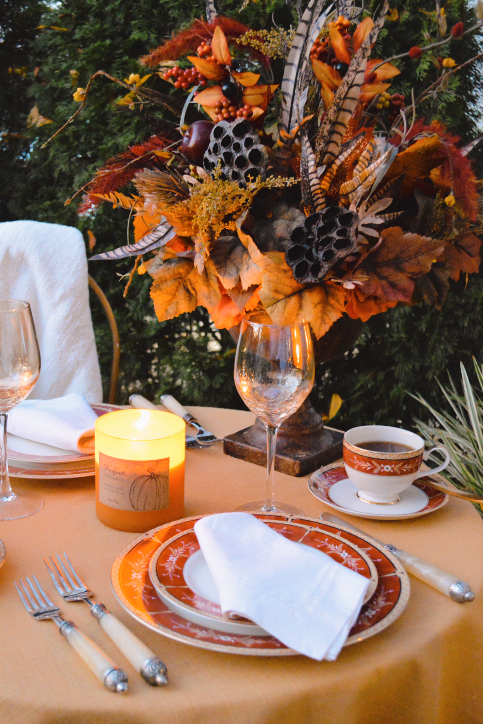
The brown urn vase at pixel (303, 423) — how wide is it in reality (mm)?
195
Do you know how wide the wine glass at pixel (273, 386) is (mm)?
78
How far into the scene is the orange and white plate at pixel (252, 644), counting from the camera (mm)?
786
